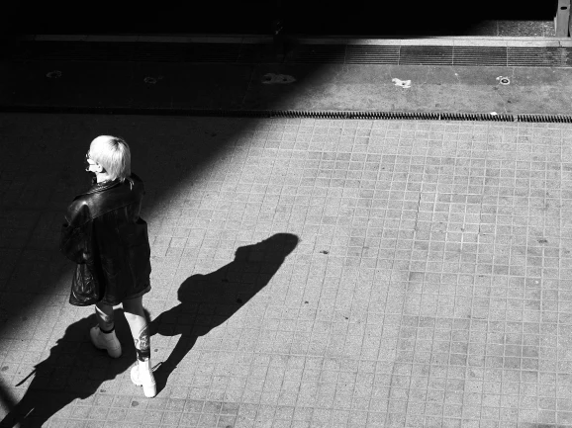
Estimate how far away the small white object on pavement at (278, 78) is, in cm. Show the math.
Endpoints: (261, 79), (295, 79)
Real span ~ 30.3 cm
Apparent span = 295 - 261 = 34 px
Focal length ~ 1000 px
Depth = focal length * real span / apparent span = 1000 * 30.3 / 34 = 891.2 cm
